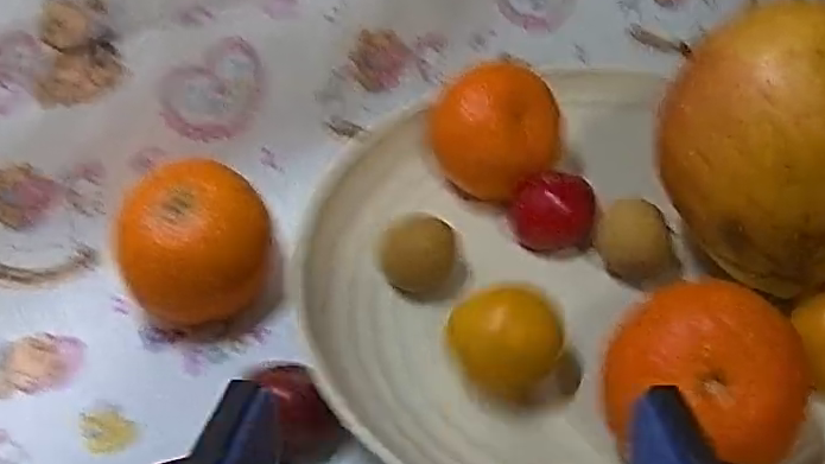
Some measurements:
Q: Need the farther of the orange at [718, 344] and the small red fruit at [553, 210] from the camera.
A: the small red fruit
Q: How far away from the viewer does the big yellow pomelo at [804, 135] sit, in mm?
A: 160 mm
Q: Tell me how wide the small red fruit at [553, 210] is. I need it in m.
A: 0.027 m
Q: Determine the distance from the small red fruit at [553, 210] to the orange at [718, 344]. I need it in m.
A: 0.082 m
